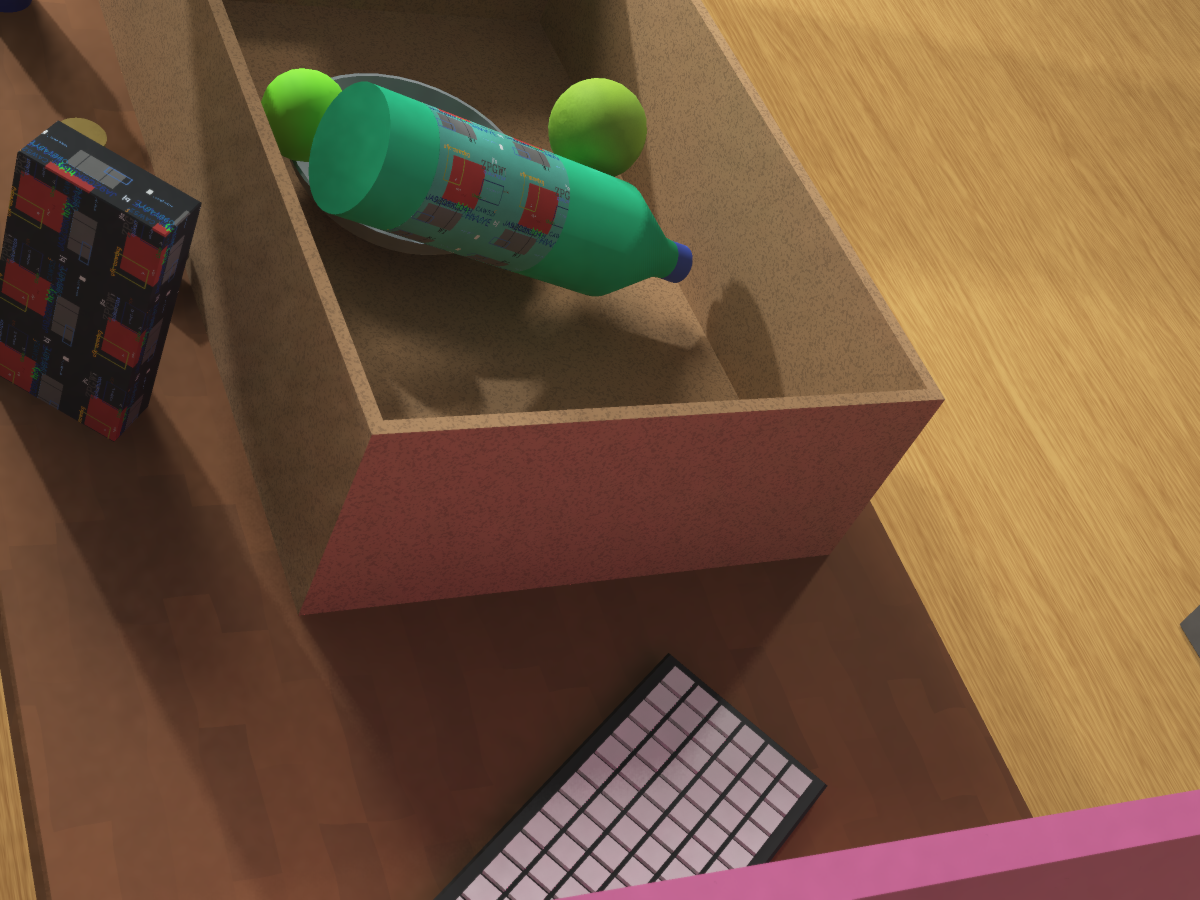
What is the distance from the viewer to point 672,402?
1.288m

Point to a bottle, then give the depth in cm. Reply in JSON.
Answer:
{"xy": [484, 195], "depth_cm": 114.7}

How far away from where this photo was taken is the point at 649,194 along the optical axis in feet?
4.626

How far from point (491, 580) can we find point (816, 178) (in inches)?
71.90

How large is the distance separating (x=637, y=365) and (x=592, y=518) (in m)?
0.242

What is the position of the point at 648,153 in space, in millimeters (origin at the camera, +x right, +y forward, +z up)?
(39, 1407, 240)

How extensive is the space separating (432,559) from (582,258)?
27.6 cm

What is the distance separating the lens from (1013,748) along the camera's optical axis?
7.030 feet

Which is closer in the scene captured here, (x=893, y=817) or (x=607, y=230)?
(x=893, y=817)

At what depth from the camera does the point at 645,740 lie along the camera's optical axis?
1.063 m

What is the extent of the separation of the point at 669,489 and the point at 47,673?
385 millimetres

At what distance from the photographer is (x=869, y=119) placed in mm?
2976

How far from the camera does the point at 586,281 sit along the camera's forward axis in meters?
1.245

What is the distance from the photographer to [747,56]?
2966 millimetres

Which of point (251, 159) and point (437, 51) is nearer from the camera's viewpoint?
point (251, 159)

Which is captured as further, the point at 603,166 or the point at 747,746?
the point at 603,166

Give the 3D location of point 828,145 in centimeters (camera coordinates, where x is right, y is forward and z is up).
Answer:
(37.7, 287.7, 50.3)

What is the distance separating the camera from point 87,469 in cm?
106.2
